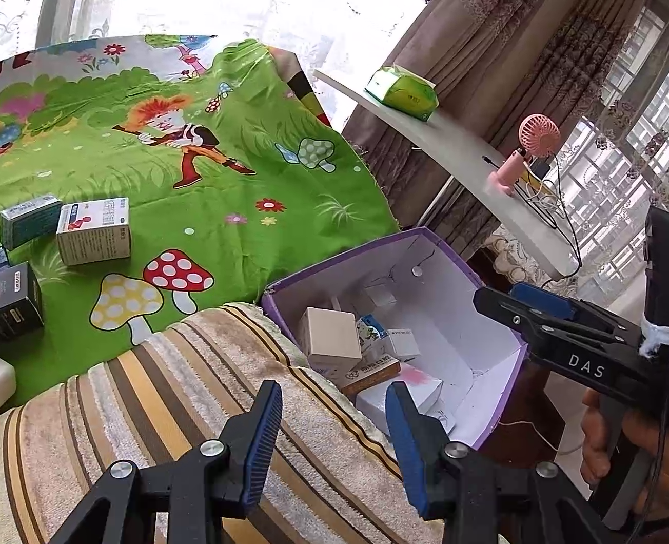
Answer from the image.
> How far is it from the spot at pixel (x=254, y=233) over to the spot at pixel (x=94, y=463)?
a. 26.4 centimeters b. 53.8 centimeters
a
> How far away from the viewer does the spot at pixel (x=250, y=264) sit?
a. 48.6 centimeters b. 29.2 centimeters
b
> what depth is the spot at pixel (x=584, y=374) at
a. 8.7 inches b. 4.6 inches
b
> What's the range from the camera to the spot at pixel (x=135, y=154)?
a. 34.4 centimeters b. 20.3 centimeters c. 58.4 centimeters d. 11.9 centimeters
a
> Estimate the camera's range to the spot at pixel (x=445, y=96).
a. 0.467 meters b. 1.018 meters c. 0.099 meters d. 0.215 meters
b
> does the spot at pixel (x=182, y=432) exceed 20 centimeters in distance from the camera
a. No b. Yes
a
